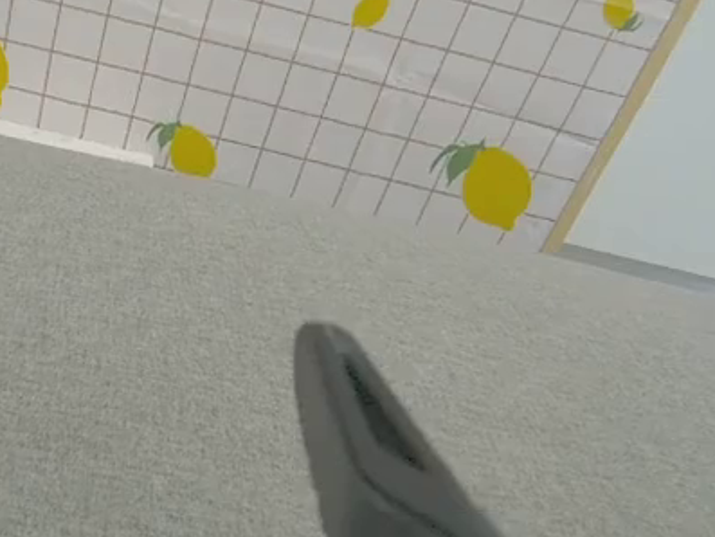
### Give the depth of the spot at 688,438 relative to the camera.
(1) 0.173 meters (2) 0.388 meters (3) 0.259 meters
2

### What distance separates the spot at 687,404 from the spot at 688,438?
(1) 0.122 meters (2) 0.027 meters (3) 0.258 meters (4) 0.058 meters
2

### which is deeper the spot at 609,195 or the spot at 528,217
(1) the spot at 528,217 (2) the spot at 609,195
2

